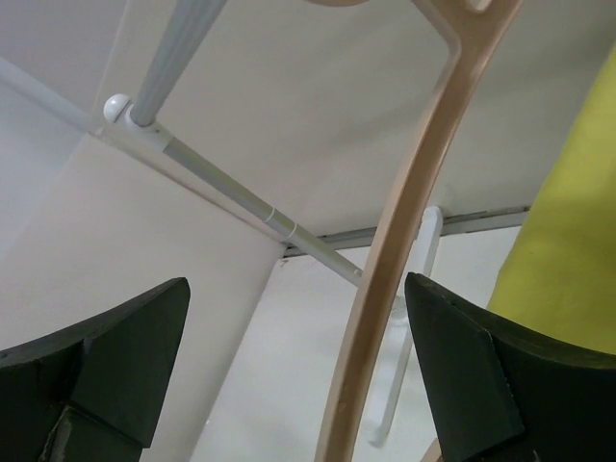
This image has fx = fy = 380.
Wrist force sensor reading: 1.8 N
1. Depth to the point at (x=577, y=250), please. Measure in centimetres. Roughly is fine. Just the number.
18
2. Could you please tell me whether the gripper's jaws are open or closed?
The gripper's jaws are open.
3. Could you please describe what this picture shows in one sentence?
A dark two-jawed gripper is near a beige curved frame that looks like a hanger, with yellow material to the right and pale rods and plain light surfaces behind.
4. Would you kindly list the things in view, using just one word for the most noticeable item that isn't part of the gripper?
Hanger
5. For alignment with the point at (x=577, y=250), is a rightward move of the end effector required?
yes
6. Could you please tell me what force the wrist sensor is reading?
1.8 N
